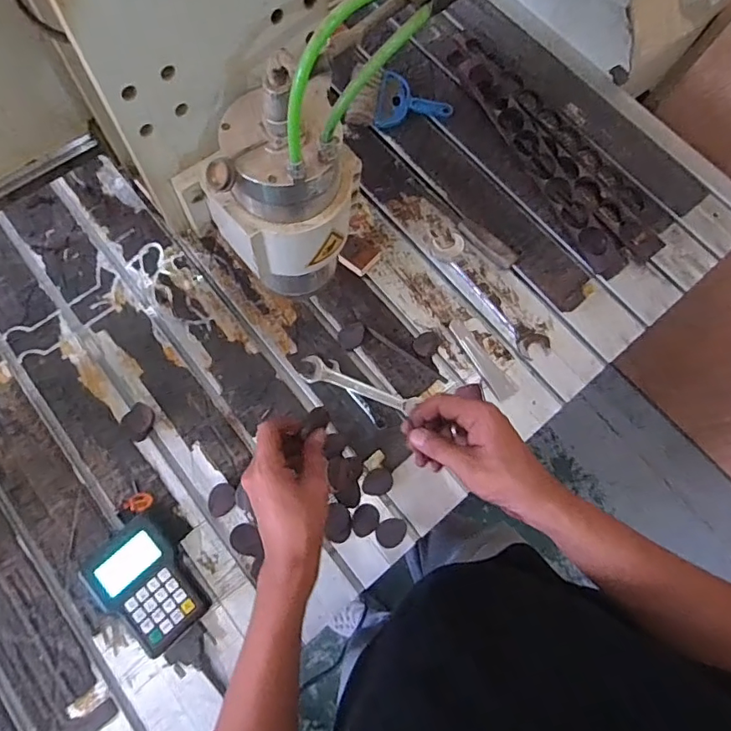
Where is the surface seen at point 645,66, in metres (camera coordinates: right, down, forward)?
(0.547, -0.588, 0.991)

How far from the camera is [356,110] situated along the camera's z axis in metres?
0.888

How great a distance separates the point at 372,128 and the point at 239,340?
45.3 centimetres

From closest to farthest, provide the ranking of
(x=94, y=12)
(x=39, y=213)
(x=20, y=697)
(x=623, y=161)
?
1. (x=94, y=12)
2. (x=20, y=697)
3. (x=39, y=213)
4. (x=623, y=161)

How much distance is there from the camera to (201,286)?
0.804m

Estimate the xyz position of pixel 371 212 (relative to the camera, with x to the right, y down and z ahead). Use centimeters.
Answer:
(0.9, -26.3, 86.4)

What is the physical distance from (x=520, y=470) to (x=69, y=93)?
506 millimetres

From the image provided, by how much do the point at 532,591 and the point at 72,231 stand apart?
82.0cm

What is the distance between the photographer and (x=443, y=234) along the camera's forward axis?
85.8 cm

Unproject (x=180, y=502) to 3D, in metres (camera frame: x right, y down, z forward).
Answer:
(-0.256, 0.187, 0.714)

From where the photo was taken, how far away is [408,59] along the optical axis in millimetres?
957

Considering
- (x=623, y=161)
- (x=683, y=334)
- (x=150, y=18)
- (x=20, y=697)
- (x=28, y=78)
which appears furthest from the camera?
(x=683, y=334)

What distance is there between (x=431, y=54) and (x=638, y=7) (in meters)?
0.391

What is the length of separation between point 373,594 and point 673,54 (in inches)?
54.96

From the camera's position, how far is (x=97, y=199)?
829 mm

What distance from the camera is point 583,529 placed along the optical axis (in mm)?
412

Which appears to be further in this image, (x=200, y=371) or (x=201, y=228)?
(x=200, y=371)

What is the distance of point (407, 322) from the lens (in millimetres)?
810

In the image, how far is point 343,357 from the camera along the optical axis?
78.4 cm

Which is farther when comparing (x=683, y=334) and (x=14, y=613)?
(x=683, y=334)

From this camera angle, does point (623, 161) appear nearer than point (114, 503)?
No

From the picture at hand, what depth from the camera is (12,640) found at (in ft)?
2.130

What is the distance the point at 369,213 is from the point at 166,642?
0.683 metres
